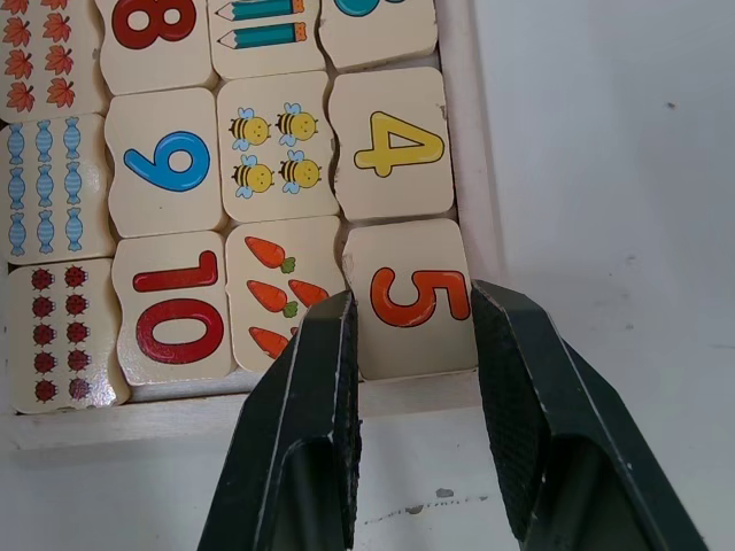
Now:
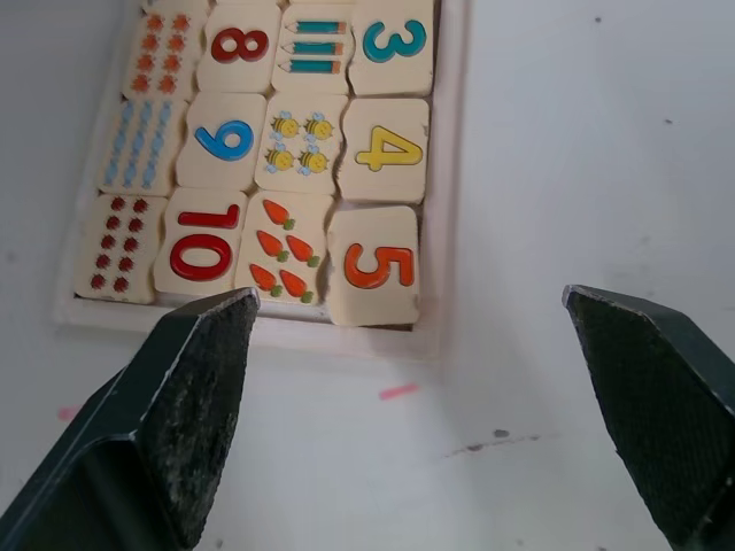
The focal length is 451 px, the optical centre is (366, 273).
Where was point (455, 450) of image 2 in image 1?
[391, 512]
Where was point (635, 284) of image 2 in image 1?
[614, 315]
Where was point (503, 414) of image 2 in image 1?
[448, 471]
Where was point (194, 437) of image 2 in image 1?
on the gripper
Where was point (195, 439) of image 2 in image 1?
on the gripper
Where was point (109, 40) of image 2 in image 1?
out of view
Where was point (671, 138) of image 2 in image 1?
[674, 125]
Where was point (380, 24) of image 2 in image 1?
out of view
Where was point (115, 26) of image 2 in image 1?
out of view
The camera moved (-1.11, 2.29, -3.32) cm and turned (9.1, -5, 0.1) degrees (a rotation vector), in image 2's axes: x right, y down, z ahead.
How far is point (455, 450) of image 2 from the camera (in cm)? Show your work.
Same point in image 1: (391, 512)
Lens distortion: small
Corrected for the turn = (391, 512) rotated by (-9.1, 5, -0.1) degrees = (436, 616)
Disparity in y = 616 - 450 = 166 px
Pixels from centre = 616 - 273 = 343 px
Depth = (focal length * move down - pixels from centre * move ahead) / disparity = (451 * 2.29 - 343 * (-3.32)) / 166 = (1032.79 - (-1138.76)) / 166 = 2171.55 / 166 = 13.1 cm
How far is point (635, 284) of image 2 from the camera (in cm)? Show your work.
Same point in image 1: (614, 315)
Lens distortion: small
Corrected for the turn = (614, 315) rotated by (-9.1, 5, -0.1) degrees = (676, 393)
Disparity in y = 393 - 284 = 109 px
Pixels from centre = 393 - 273 = 120 px
Depth = (focal length * move down - pixels from centre * move ahead) / disparity = (451 * 2.29 - 120 * (-3.32)) / 109 = (1032.79 - (-398.4)) / 109 = 1431.19 / 109 = 13.1 cm
